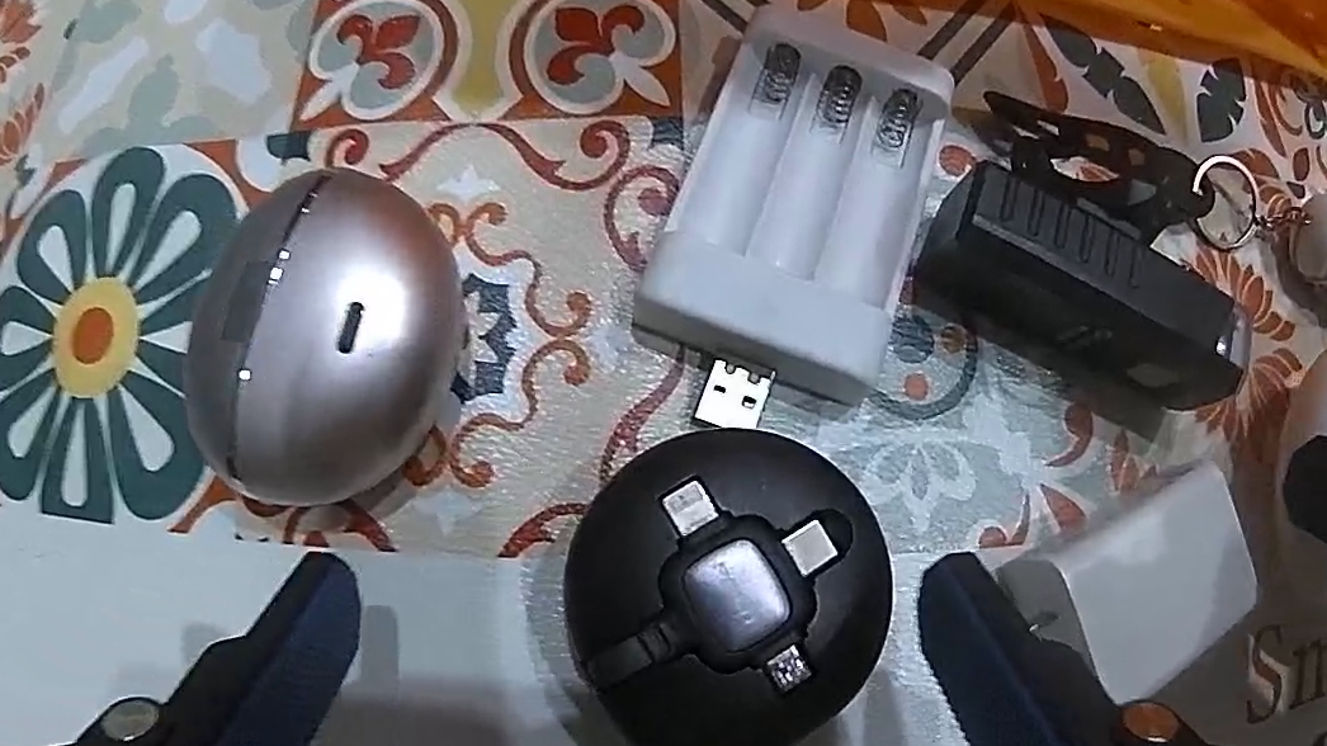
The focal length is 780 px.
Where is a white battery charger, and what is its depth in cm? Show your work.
Pixel: (783, 248)
Endpoints: (694, 160), (912, 243)
Apparent size = √((912 - 694)² + (243 - 160)²) = 233 px
True size ≈ 4.7 cm
Distance = focal length · true size / apparent size = 780 · 4.7 / 233 = 15.7 cm
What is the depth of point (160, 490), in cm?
14.5
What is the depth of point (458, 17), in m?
0.17
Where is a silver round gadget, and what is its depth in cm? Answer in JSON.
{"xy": [325, 344], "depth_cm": 12.4}
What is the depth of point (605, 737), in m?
0.13
